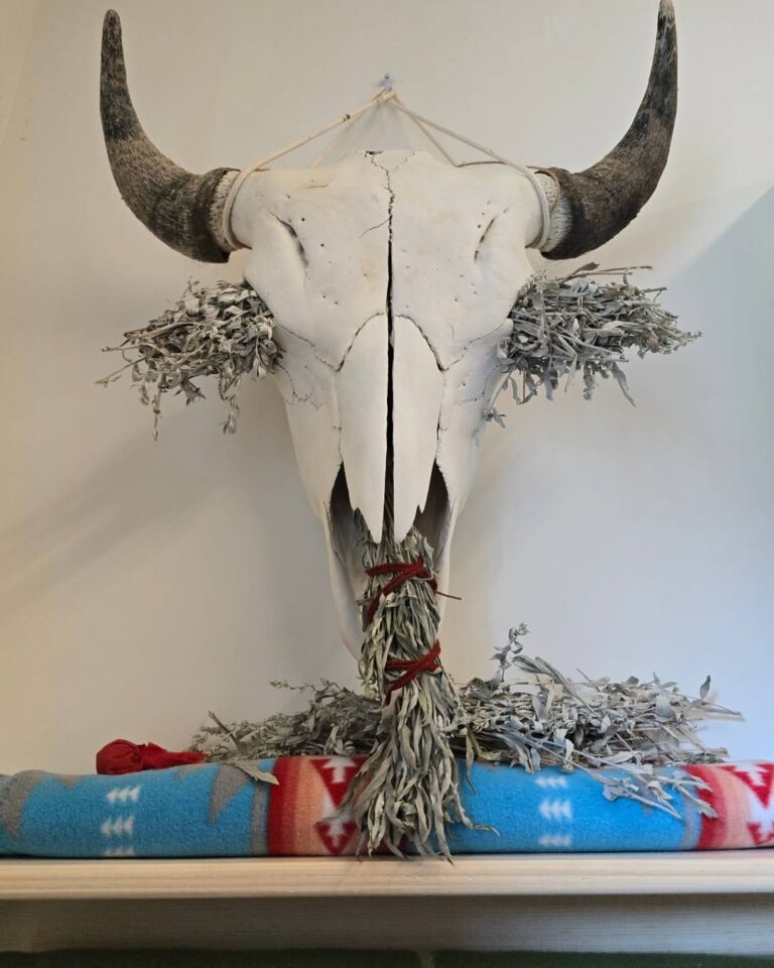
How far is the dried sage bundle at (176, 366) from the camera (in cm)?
71.3
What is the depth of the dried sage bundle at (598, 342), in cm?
72.2
